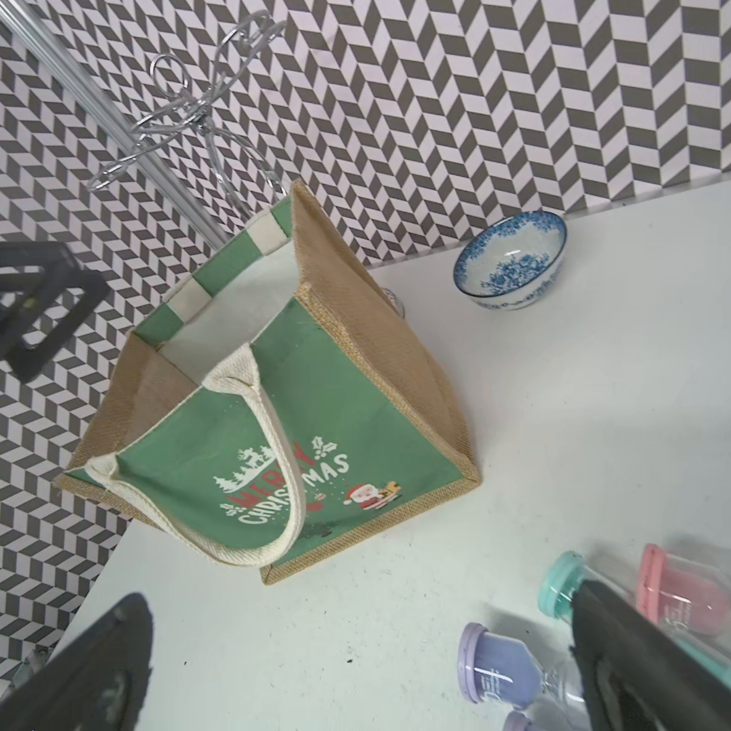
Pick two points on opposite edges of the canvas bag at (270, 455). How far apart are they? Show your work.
Physical size ≈ 30.1 cm
Endpoints: (160, 306), (340, 550)
Apparent size = √((340 - 160)² + (550 - 306)²) = 303 px
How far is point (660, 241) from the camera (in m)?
0.418
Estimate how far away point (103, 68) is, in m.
0.657
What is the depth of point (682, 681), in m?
0.063
